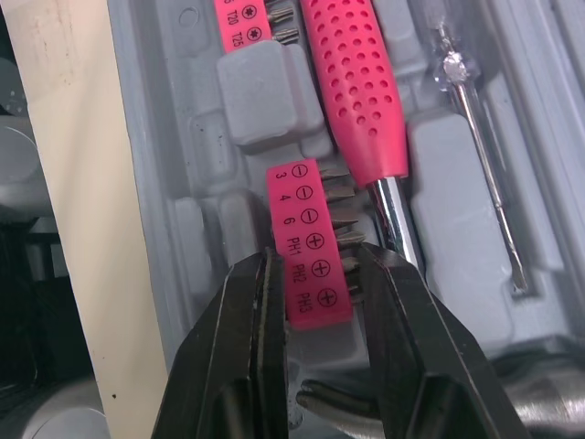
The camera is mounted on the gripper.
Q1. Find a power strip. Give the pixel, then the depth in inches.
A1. I don't see the power strip anywhere in the frame.

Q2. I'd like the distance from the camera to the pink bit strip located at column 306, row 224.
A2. 3.8 inches

